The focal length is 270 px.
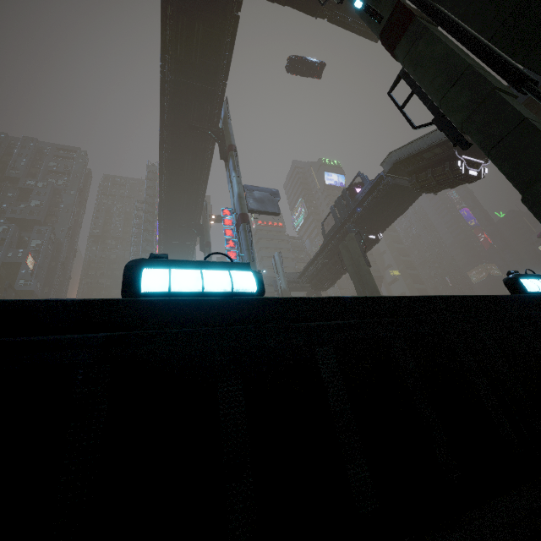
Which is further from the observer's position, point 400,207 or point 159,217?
point 159,217

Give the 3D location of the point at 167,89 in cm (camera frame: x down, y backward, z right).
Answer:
(-1691, -2523, -958)

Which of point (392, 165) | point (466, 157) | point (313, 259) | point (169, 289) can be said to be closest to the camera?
point (169, 289)

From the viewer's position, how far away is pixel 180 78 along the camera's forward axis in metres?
24.4

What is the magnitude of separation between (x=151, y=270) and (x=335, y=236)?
95.4ft

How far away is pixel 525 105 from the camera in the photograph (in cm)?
1484

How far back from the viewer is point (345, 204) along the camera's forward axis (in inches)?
1252

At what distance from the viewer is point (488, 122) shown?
17.3ft

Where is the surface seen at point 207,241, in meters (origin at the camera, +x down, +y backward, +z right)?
(-4.15, -38.53, -8.97)

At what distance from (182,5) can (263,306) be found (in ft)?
90.9

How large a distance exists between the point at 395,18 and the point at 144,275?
381 inches

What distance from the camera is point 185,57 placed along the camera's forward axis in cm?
2309

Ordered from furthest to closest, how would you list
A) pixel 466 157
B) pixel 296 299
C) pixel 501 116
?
pixel 466 157
pixel 501 116
pixel 296 299

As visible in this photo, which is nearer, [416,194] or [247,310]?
[247,310]

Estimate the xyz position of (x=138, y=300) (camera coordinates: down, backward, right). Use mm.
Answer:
(258, -2326, -1138)

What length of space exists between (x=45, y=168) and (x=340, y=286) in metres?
83.1

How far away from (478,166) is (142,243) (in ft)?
195

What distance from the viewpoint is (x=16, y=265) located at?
51.9m

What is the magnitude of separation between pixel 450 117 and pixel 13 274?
234 feet

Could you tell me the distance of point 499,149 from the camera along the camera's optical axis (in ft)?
16.7

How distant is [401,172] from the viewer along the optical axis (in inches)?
940

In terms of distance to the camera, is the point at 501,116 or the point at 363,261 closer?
the point at 501,116

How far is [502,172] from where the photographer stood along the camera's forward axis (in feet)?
16.8
